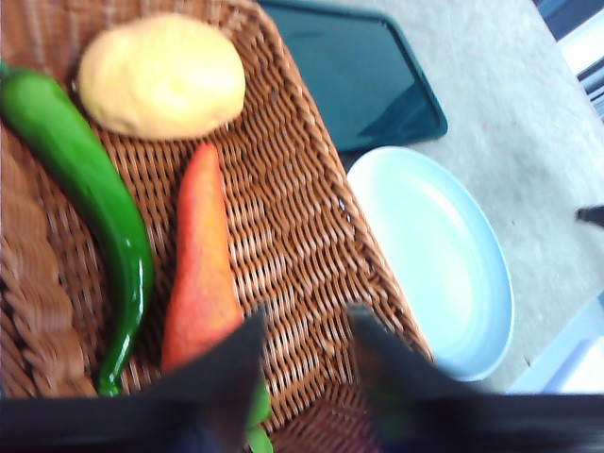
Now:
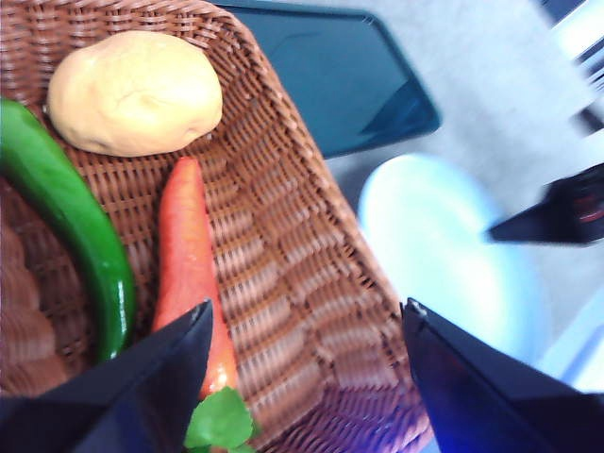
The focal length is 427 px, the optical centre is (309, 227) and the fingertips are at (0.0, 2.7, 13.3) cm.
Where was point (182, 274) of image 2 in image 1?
[201, 258]
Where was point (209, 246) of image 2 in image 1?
[226, 233]
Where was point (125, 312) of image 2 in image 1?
[142, 292]
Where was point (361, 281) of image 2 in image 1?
[369, 277]
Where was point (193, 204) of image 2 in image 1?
[213, 190]
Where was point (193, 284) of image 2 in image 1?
[211, 269]
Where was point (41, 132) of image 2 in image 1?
[71, 108]
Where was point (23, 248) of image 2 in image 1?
[45, 222]
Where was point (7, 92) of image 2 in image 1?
[36, 67]
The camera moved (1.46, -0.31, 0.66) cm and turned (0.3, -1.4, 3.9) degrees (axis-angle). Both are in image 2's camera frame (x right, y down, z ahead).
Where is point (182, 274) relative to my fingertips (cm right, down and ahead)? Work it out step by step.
Same point in image 1: (201, 258)
Lens distortion: small
With the camera's turn undone = (201, 258) rotated by (-0.3, 1.4, -3.9) degrees = (214, 267)
Shift in x = 214 − 182 = 32 px
Pixels from centre = 214 − 309 = -95 px
Depth = (focal length × move right − pixels from centre × move ahead) ÷ shift = (427 × 1.46 − (-95) × 0.66) ÷ 32 = (623.42 − (-62.7)) ÷ 32 = 686.12 ÷ 32 = 21.4 cm
Right of the camera = (x − centre x) × depth ÷ focal length = (182 − 309) × 21.4 ÷ 427 = -6.4 cm
Down from the camera = (y − centre y) × depth ÷ focal length = (274 − 227) × 21.4 ÷ 427 = 2.4 cm
Offset = (right, down, depth) − fingertips = (-6.4, 2.4, 21.4) − (0.0, 2.7, 13.3) = (-6.4, -0.3, 8.1) cm
If I closed now, would that point be between the fingertips? no
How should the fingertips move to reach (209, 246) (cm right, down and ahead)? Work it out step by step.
Same point in image 1: (226, 233)
Lens distortion: small
With the camera's turn undone = (226, 233) rotated by (-0.3, 1.4, -3.9) degrees = (237, 240)
Shift in x = 237 − 209 = 28 px
Pixels from centre = 237 − 309 = -72 px
Depth = (focal length × move right − pixels from centre × move ahead) ÷ shift = (427 × 1.46 − (-72) × 0.66) ÷ 28 = (623.42 − (-47.52)) ÷ 28 = 670.94 ÷ 28 = 24.0 cm
Right of the camera = (x − centre x) × depth ÷ focal length = (209 − 309) × 24.0 ÷ 427 = -5.6 cm
Down from the camera = (y − centre y) × depth ÷ focal length = (246 − 227) × 24.0 ÷ 427 = 1.1 cm
Offset = (right, down, depth) − fingertips = (-5.6, 1.1, 24.0) − (0.0, 2.7, 13.3) = (-5.6, -1.6, 10.7) cm
If I closed now, would that point be between the fingertips? no
